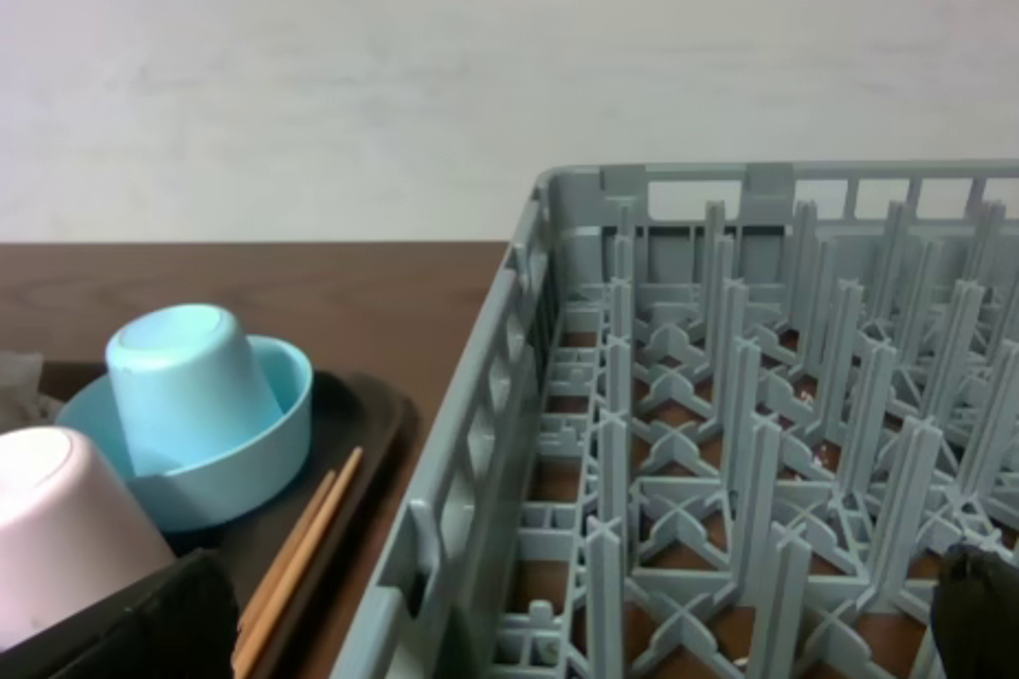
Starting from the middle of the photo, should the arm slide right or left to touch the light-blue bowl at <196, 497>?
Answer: Left
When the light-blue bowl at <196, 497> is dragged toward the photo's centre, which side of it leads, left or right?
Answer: Right
